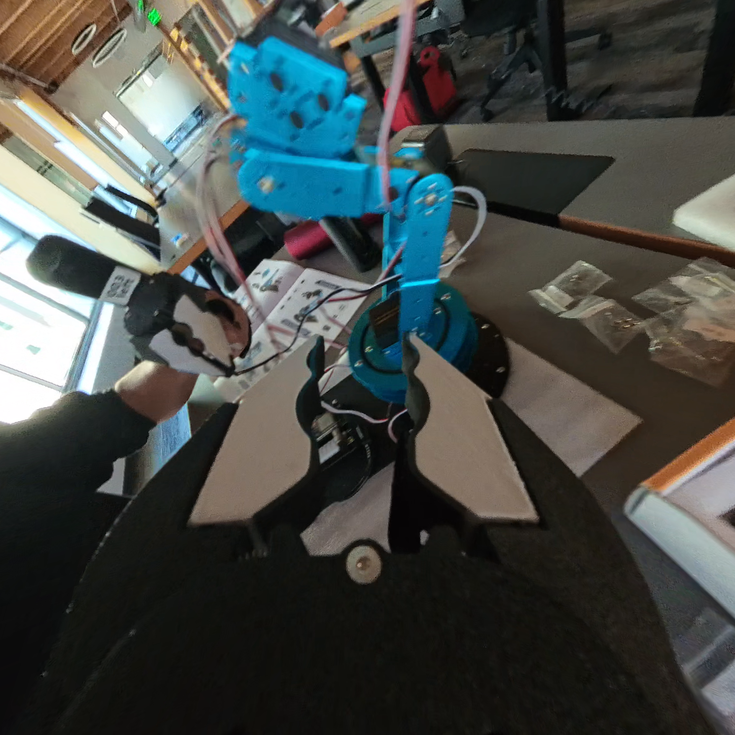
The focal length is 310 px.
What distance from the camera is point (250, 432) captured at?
0.270 ft

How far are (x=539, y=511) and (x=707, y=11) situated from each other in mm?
2640

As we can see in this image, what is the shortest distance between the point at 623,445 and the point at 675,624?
0.338ft

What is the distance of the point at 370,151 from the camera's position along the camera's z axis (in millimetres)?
176

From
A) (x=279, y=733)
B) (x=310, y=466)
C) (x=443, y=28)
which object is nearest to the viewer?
(x=279, y=733)

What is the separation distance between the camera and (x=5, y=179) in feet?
10.458

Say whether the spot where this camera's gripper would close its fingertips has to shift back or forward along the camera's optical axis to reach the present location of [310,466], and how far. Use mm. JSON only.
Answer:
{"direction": "back", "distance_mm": 79}

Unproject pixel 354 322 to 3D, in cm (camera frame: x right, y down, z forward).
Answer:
(-2.0, -6.7, 46.0)

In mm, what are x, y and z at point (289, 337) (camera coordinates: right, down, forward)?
(-134, -52, 529)

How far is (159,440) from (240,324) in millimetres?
2090

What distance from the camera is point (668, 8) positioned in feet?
5.148

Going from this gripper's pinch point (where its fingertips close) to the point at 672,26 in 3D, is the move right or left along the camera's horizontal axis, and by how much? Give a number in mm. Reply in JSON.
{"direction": "right", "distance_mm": 1470}

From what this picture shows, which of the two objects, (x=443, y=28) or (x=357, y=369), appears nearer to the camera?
(x=357, y=369)

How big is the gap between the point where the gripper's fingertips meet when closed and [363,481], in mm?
196

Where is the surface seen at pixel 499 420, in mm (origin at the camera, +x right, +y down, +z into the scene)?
(37, 15, 86)

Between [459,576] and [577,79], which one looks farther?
[577,79]

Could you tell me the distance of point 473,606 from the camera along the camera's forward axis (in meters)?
0.047

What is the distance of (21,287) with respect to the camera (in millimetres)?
2805

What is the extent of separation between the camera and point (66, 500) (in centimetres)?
38.5

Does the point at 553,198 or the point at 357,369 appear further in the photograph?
the point at 553,198

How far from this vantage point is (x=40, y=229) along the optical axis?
3.483 meters

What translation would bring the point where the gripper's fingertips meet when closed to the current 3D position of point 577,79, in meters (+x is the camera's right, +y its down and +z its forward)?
(1.134, -1.537, 1.512)

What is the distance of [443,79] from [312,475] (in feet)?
10.091

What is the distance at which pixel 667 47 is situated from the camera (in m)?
1.432

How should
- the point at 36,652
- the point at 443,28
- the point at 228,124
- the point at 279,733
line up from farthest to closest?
the point at 443,28 → the point at 36,652 → the point at 228,124 → the point at 279,733

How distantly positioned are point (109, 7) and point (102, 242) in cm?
411.3

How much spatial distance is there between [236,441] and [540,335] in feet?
0.998
